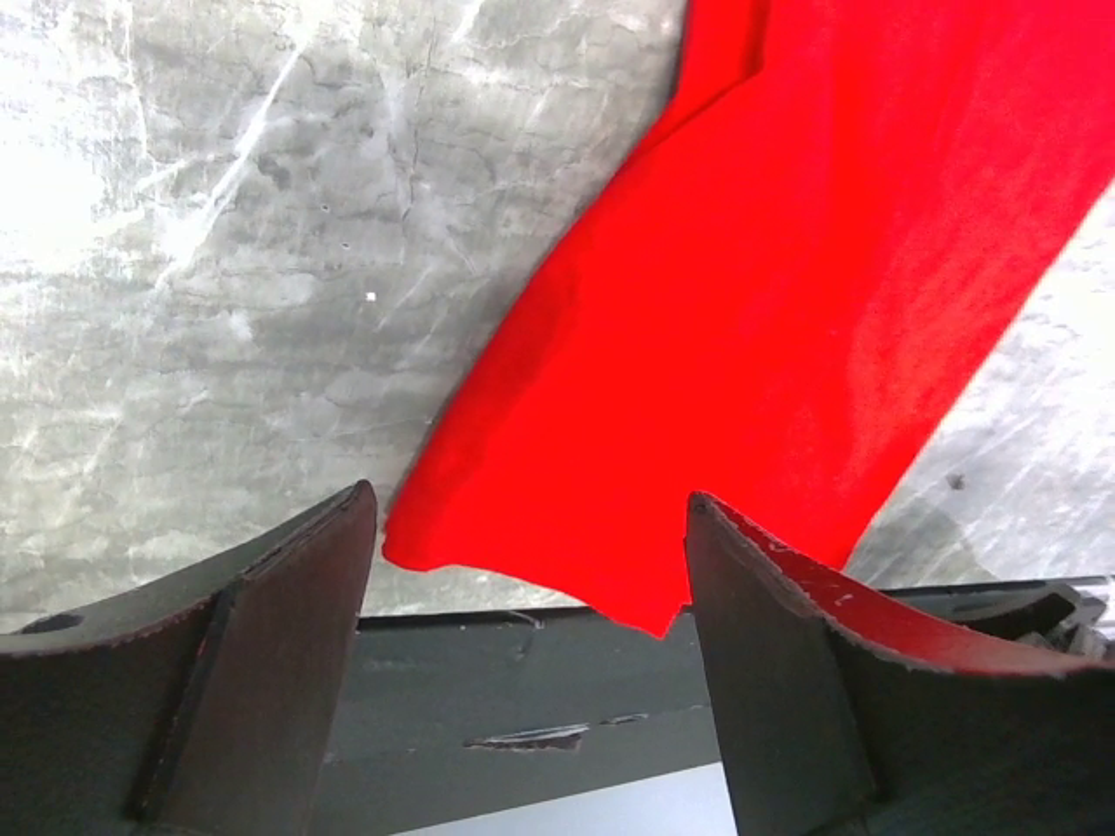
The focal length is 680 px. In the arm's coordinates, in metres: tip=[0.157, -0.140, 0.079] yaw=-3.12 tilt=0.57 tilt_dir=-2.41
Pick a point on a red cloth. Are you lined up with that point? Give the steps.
Red cloth: at (804, 262)
Where the gripper would land: (434, 373)
Error right in the picture ≈ 0.132 m
Error up in the picture ≈ 0.019 m
Picture right, in the arm's axes = (cos(yaw), sin(yaw)) = (cos(-3.12), sin(-3.12)) = (-1.000, -0.022)
Picture up, in the arm's axes = (-sin(yaw), cos(yaw)) = (0.022, -1.000)
Move = error right × picture right + error up × picture up = 0.132 × (-1.000, -0.022) + 0.019 × (0.022, -1.000) = (-0.132, -0.022) m
Goal = tip + move = (0.157, -0.140) + (-0.132, -0.022) = (0.025, -0.162) m
Distance to move = √((-0.132)² + (-0.022)²) = 0.134 m
Lined up (within 0.02 m)? 0.134 ≥ 0.02, so no
